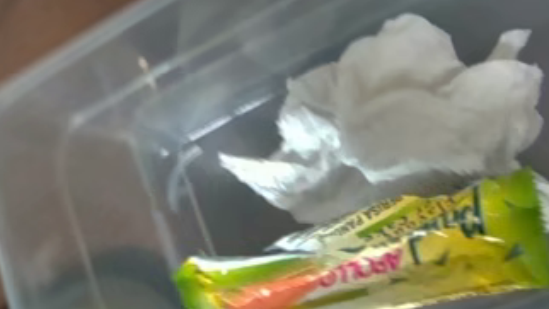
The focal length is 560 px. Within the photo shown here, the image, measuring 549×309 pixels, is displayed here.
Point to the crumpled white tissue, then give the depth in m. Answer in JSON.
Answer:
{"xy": [410, 111], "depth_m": 0.196}

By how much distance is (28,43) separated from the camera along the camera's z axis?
11.99 inches

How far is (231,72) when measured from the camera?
26.3 cm

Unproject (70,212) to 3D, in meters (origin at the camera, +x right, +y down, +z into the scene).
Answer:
(-0.075, 0.021, 0.199)

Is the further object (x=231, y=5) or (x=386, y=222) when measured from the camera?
(x=386, y=222)

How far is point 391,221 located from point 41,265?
11.8 cm

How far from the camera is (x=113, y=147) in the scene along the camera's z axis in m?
0.250

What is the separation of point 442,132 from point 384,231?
3.9 centimetres

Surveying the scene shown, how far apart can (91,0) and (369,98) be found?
178 mm

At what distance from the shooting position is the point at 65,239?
0.188 meters

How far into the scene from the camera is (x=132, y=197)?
0.873ft

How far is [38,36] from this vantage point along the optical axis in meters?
0.304

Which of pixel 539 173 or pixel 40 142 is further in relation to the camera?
pixel 539 173

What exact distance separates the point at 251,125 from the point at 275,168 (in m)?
0.035

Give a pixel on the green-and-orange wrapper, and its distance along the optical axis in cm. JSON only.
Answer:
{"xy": [369, 262], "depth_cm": 20.1}

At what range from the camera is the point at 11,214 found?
0.543 ft

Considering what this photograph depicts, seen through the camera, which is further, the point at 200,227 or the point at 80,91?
the point at 200,227

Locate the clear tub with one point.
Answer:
[55, 212]

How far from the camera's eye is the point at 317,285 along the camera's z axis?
20.6 cm

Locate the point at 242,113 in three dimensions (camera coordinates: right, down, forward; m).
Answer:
(-0.015, -0.019, 0.257)
